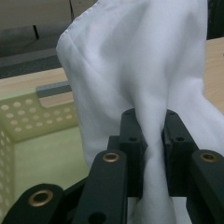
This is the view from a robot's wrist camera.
Please report the distance between the lens and the fabric at 141,84.
1: 9.3 cm
2: 4.3 cm
1: 9.3 cm
Please report the distance between the lens and the point at 48,170.
1: 29.2 cm
2: 42.7 cm
3: 62.4 cm
4: 91.4 cm
1: 29.2 cm
Please report the distance between the lens and the point at 58,112.
1: 58.0 cm
2: 31.2 cm
3: 16.8 cm
4: 9.0 cm
2: 31.2 cm
Please report the distance between the lens and the point at 129,77.
1: 3.6 cm
2: 6.1 cm
3: 10.3 cm
3: 10.3 cm
Please report the distance between the lens and the point at 108,91.
1: 2.8 cm
2: 5.9 cm
3: 12.6 cm
4: 1.3 cm
3: 12.6 cm
Please report the distance between the lens and the point at 130,77.
1: 43.7 cm
2: 10.2 cm
3: 90.8 cm
4: 21.1 cm
2: 10.2 cm
